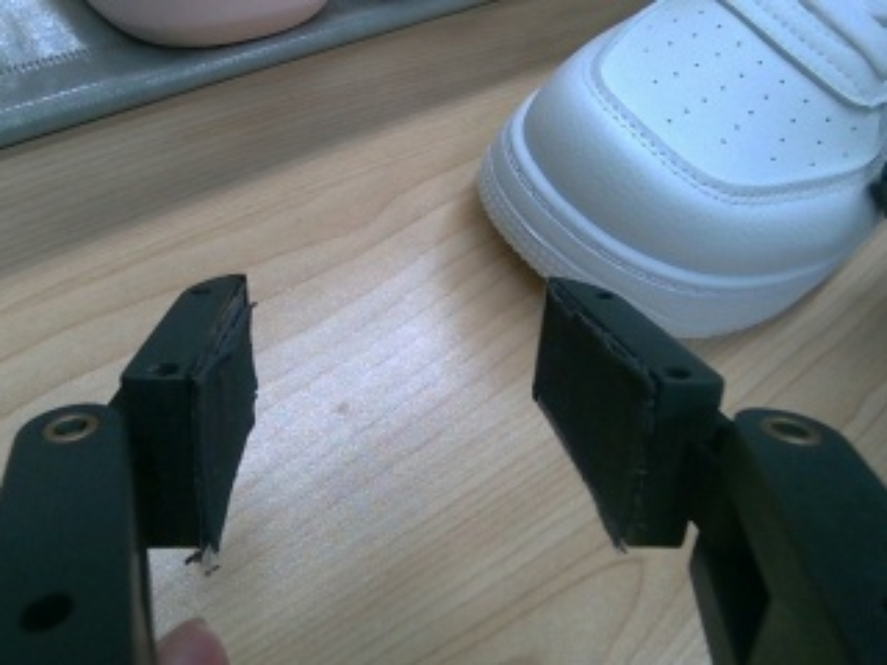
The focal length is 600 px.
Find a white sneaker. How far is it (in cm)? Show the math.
Location: (683, 167)
Endpoints: (483, 169), (880, 169)
Size in the image = 880 - 483 = 397 px
Physical size ≈ 10.7 cm
Distance from the camera = focal length · physical size / size in the image = 600 · 10.7 / 397 = 16.2 cm
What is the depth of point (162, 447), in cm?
7.9
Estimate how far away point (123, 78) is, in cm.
19.7
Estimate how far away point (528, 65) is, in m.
0.25
